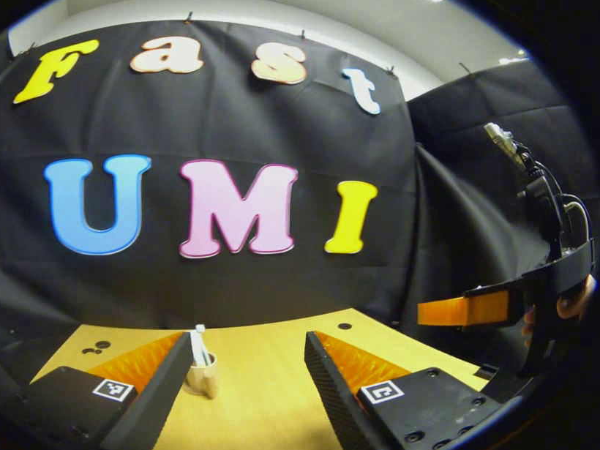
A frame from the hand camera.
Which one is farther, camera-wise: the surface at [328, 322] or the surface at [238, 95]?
surface at [328, 322]

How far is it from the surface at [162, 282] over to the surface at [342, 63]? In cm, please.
122.9

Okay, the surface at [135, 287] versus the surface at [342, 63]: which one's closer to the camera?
surface at [135, 287]

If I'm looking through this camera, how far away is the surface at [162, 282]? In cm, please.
58.6

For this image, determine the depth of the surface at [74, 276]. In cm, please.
43.2

